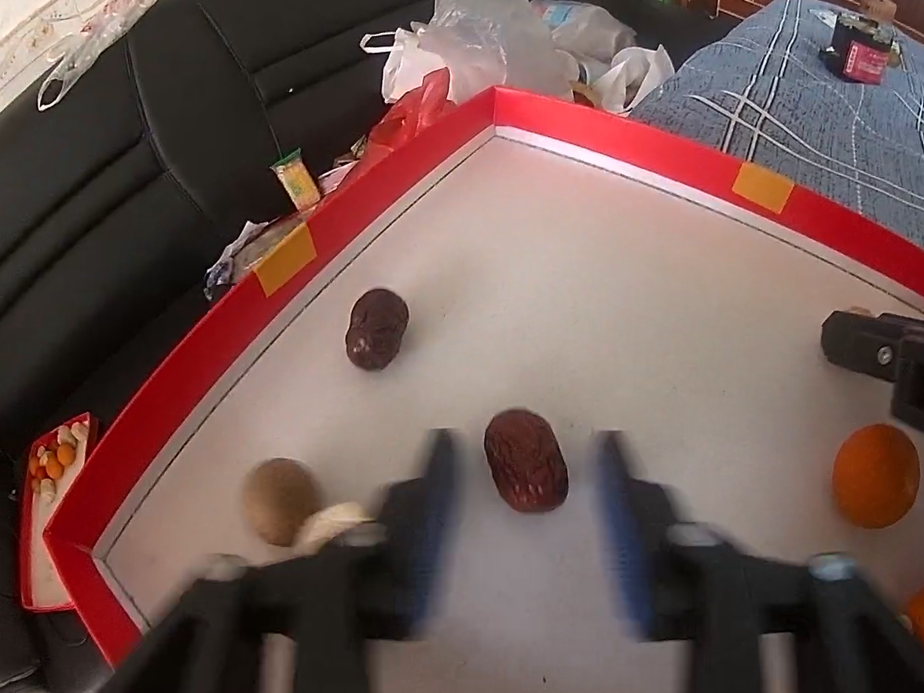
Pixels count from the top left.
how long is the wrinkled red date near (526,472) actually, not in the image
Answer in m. Approximately 0.027 m
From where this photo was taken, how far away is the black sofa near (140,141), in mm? Approximately 563 mm
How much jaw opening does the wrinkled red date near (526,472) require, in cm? Approximately 1.8 cm
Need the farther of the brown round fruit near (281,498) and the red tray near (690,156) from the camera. The red tray
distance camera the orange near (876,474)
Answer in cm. Approximately 10.2 cm
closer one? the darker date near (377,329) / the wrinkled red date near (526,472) The wrinkled red date
